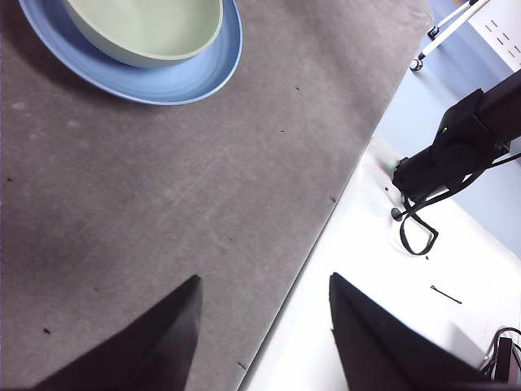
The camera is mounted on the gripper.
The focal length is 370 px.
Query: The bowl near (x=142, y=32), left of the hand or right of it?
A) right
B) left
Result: B
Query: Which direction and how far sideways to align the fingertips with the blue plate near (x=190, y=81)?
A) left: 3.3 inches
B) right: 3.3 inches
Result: A
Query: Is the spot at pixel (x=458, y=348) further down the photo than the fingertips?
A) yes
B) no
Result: A
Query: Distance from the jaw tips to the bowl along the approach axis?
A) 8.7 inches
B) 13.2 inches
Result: B
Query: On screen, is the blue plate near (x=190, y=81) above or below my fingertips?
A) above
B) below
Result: A
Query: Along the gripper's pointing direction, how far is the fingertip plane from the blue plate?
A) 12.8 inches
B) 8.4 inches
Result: A
